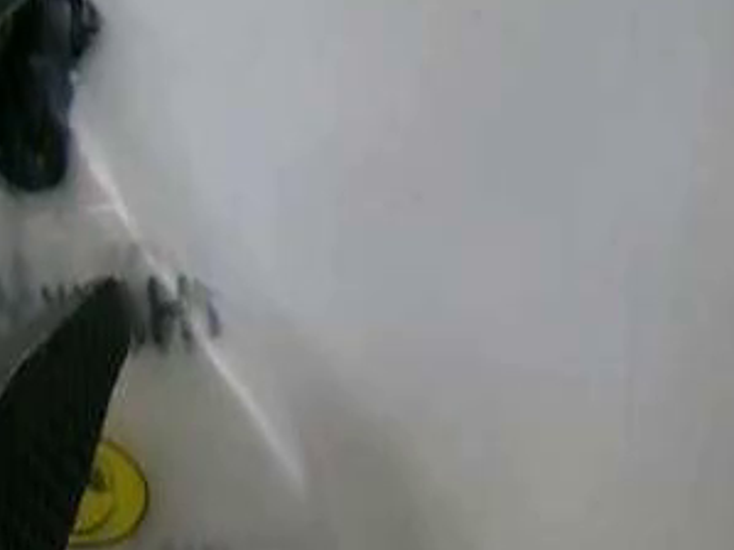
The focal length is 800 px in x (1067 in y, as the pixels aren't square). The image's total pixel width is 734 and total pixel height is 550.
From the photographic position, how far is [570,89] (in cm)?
53.3

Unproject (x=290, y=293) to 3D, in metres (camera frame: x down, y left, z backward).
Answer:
(0.010, 0.051, -0.537)

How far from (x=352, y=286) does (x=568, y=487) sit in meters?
0.193

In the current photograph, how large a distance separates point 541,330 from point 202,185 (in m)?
0.243

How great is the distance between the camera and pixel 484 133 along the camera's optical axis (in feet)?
1.747

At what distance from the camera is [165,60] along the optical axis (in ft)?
1.678

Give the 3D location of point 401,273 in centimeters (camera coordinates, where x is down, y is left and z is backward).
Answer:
(0.0, -2.3, -54.1)

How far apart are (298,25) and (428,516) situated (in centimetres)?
27.0

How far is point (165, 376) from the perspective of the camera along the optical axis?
478 mm

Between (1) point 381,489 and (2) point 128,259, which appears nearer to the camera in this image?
(2) point 128,259

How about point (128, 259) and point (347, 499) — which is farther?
point (347, 499)

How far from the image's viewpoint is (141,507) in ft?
1.623

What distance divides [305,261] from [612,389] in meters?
0.229

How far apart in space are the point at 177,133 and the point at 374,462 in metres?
0.214

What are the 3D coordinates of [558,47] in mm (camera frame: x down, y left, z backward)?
(-113, -127, -529)

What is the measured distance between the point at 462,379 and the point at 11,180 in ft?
1.016

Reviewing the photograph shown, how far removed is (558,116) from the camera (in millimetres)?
535

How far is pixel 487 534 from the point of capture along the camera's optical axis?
0.572m

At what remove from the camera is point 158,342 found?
1.558 feet

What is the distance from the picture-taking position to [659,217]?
0.550 m
